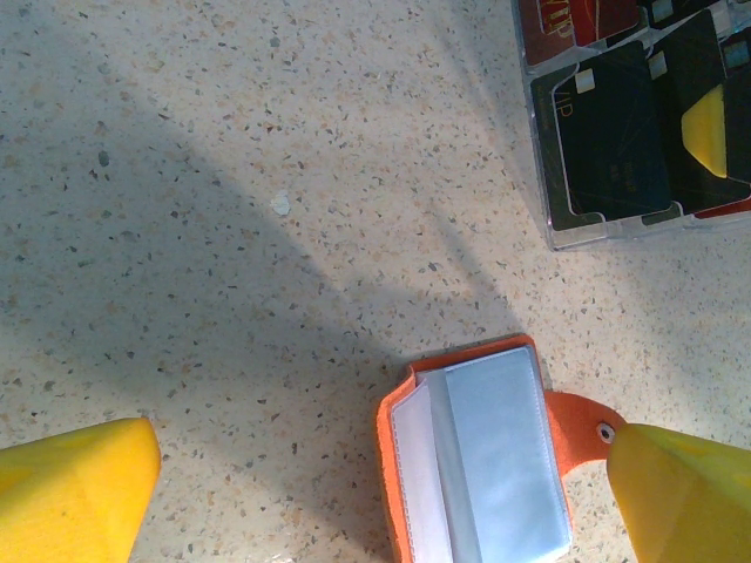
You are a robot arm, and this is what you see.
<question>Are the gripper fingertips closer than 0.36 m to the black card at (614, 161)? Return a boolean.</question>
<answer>true</answer>
